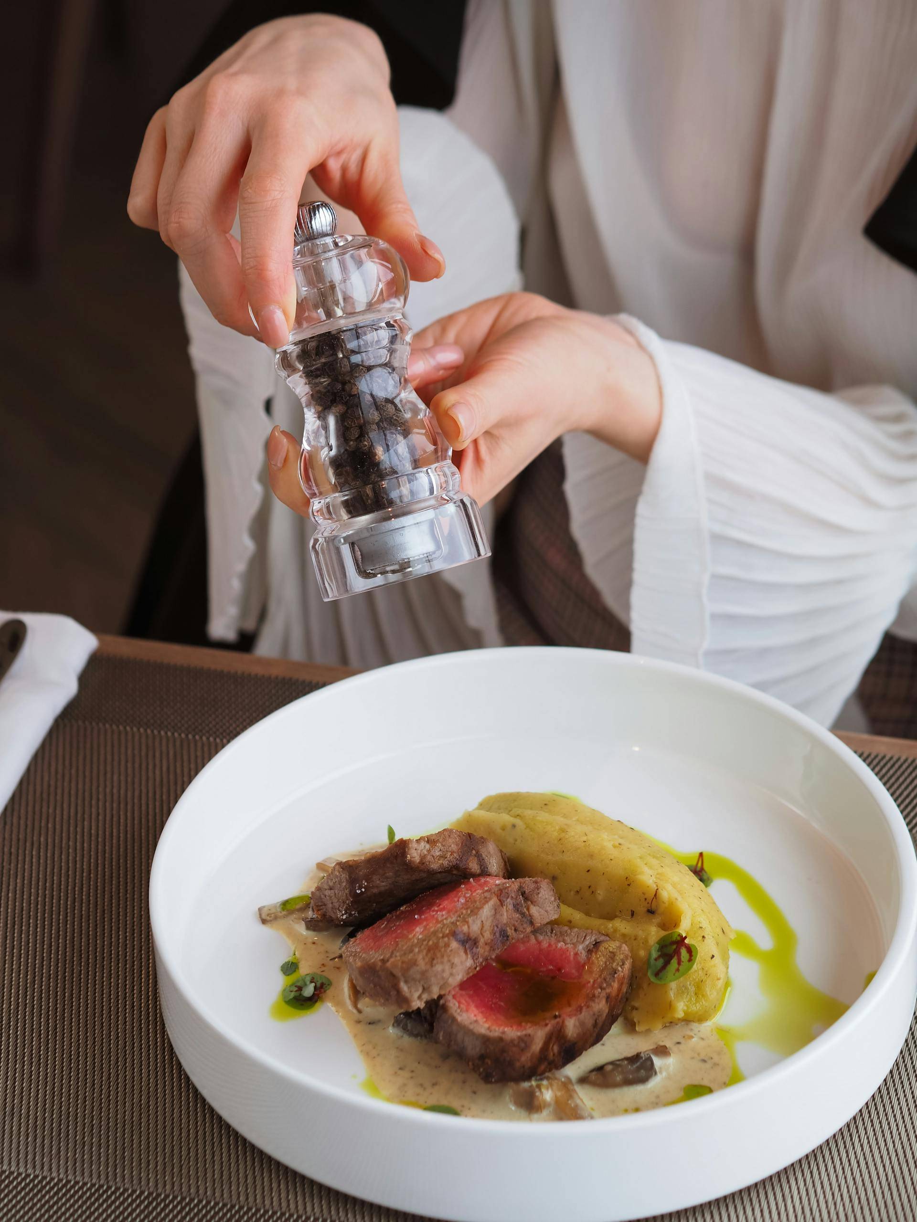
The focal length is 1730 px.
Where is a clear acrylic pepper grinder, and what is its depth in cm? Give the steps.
Pixel: (368, 420)
Endpoints: (321, 201), (401, 578)
Span in the image = √((401 − 321)² + (578 − 201)²) = 385 px
Actual span ≈ 13.5 cm
Distance from the camera = focal length × actual span ÷ span in the image = 1730 × 13.5 ÷ 385 = 60.7 cm
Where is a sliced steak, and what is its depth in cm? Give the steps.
Pixel: (444, 936)
Endpoints: (354, 980), (551, 887)
Span in the image = √((551 − 354)² + (980 − 887)²) = 218 px
Actual span ≈ 6.7 cm
Distance from the camera = focal length × actual span ÷ span in the image = 1730 × 6.7 ÷ 218 = 53.2 cm
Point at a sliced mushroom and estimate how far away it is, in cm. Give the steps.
Pixel: (626, 1069)
Endpoints: (582, 1084), (670, 1055)
Span in the image = √((670 − 582)² + (1084 − 1055)²) = 93 px
Actual span ≈ 2.7 cm
Distance from the camera = focal length × actual span ÷ span in the image = 1730 × 2.7 ÷ 93 = 50.2 cm
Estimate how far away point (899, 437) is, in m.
0.885
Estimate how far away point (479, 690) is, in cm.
67.2
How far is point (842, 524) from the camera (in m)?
0.845
